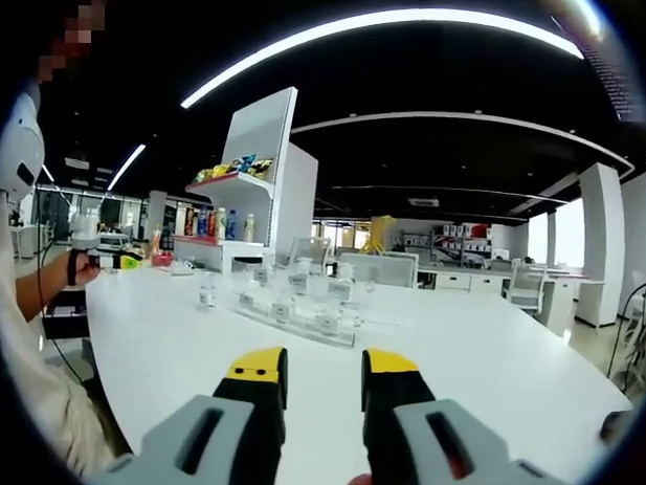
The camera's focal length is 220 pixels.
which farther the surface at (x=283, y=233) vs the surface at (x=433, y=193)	The surface at (x=433, y=193)
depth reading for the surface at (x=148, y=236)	5.53 m
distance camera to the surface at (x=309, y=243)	2.30 m
